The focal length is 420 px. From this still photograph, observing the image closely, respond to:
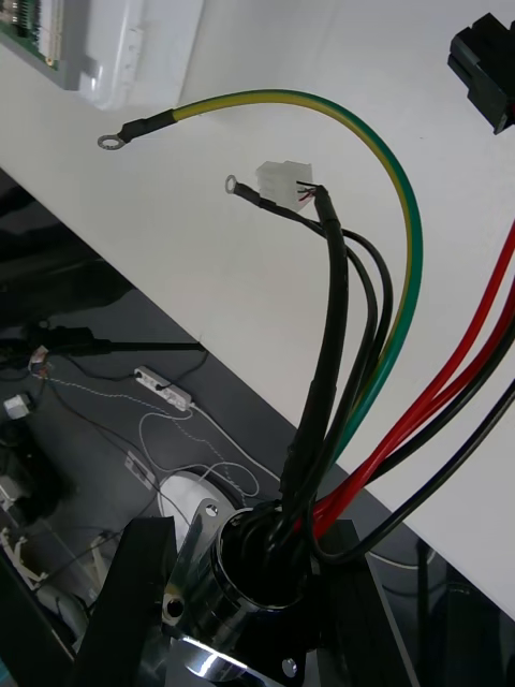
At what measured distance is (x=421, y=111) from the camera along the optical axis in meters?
0.337

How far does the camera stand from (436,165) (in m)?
0.345

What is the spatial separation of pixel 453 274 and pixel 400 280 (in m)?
0.045

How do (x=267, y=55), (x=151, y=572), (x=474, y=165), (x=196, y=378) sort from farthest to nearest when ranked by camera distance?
1. (x=196, y=378)
2. (x=267, y=55)
3. (x=474, y=165)
4. (x=151, y=572)

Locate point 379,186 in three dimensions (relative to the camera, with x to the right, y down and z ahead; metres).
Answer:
(0.112, -0.139, 0.373)

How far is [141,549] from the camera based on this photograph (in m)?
0.092

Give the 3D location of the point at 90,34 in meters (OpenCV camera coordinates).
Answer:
(-0.134, -0.253, 0.342)

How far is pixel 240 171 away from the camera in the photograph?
1.458 ft

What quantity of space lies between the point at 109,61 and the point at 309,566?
0.425 metres

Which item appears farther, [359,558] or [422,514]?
[422,514]

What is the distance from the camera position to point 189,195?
1.618 ft

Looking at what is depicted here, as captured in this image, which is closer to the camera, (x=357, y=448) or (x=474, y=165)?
(x=474, y=165)

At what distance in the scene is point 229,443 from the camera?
4.165 feet

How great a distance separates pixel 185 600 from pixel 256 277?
16.23 inches

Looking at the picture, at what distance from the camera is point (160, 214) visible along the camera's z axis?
1.733 feet

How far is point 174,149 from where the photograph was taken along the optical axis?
0.482 m

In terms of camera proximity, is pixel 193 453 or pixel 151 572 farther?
pixel 193 453

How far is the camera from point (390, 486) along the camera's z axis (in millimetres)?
473

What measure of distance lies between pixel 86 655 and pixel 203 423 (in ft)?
4.124

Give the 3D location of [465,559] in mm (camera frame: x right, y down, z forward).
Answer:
(228, 236, 450)

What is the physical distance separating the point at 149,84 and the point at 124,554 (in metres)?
0.448

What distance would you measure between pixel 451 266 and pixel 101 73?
350mm

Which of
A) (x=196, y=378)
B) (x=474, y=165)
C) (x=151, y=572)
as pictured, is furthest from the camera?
(x=196, y=378)
